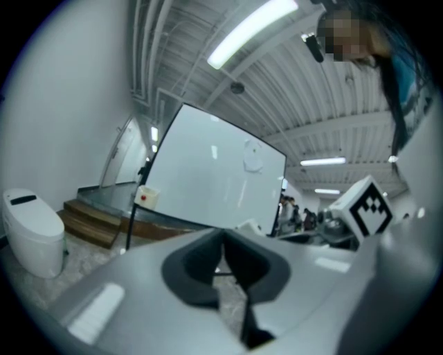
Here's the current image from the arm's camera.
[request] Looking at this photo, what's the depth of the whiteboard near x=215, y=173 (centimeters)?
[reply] 80.3 cm.
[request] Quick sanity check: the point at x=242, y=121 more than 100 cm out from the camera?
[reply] Yes.
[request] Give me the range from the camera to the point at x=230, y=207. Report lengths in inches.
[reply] 32.4 in.
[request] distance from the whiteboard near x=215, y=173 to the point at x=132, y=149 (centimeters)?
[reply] 391.8 cm.
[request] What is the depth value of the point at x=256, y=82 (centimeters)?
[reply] 130.4 cm.
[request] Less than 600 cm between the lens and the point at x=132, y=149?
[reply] Yes.
